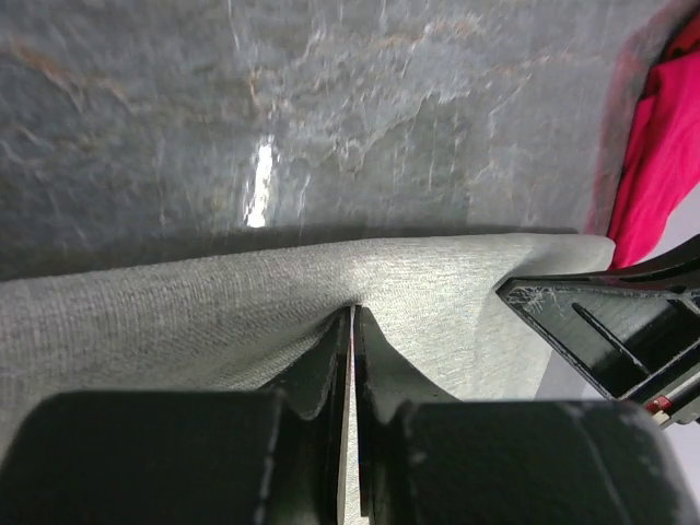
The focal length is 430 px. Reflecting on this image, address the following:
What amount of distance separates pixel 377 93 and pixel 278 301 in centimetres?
6.8

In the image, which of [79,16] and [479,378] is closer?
[79,16]

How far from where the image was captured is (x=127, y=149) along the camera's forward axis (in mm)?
84

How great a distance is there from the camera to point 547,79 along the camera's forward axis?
208mm

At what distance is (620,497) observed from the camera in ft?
0.096

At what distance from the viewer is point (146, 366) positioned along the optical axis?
0.096 metres

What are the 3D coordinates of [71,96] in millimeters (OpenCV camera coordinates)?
(-50, -30, 75)

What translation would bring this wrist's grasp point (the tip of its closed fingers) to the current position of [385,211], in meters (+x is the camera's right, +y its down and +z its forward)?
(0.012, -0.037, 0.002)

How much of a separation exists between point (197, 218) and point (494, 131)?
14.0 cm

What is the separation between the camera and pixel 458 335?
231 mm

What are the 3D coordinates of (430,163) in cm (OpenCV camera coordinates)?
(2.8, -3.8, 16.1)

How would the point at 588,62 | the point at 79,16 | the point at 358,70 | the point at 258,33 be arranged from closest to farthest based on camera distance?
1. the point at 79,16
2. the point at 258,33
3. the point at 358,70
4. the point at 588,62

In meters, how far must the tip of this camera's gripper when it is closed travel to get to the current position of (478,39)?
0.112

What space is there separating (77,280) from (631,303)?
0.775 ft

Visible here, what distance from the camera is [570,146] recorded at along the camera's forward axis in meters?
0.263

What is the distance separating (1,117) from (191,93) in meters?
0.033

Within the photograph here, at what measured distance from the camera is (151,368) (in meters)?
0.097

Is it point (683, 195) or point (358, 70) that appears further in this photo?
point (683, 195)

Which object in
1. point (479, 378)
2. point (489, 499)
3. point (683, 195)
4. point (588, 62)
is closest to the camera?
point (489, 499)

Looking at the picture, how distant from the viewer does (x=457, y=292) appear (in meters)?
0.208

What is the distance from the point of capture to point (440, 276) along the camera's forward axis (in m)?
0.187

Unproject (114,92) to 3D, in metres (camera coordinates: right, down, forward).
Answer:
(-0.045, -0.032, 0.079)

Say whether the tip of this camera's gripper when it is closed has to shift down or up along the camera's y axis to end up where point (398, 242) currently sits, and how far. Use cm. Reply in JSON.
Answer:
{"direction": "up", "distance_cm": 2.7}

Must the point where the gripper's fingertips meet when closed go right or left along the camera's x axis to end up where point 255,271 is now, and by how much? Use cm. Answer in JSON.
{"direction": "left", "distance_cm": 2.4}

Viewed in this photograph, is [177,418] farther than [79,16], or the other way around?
[79,16]

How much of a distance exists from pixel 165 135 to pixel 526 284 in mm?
194

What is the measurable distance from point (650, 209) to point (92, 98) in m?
0.465
